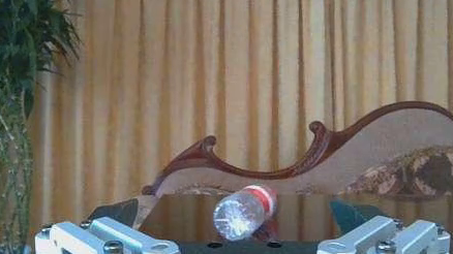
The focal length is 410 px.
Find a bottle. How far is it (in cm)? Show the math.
Position in the image: (239, 215)
Edges: (230, 195), (259, 225)
Size in pixels = √((259 - 230)² + (225 - 195)²) = 42 px
Physical size ≈ 6.1 cm
Distance from the camera = focal length · physical size / size in pixels = 410 · 6.1 / 42 = 59.5 cm
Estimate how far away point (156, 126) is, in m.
2.626
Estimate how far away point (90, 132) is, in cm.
261.7
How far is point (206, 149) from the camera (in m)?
2.086
